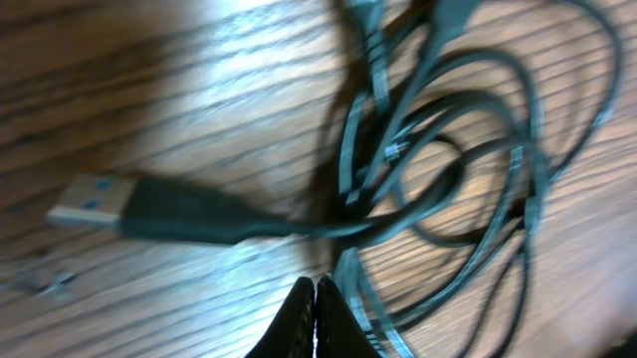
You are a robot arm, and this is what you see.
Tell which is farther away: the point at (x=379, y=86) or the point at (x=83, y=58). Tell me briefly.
The point at (x=379, y=86) lies farther out.
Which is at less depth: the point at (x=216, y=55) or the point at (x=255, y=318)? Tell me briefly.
The point at (x=216, y=55) is the nearer one.
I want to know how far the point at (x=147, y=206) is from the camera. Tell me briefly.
The camera is 8.1 centimeters from the point at (x=147, y=206).
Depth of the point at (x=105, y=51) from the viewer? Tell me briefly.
Roughly 6.7 centimeters from the viewpoint.
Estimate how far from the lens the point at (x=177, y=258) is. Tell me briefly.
The point at (x=177, y=258) sits about 9.4 centimeters away.
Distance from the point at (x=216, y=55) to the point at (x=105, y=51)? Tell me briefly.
I'd say 2.3 centimeters.
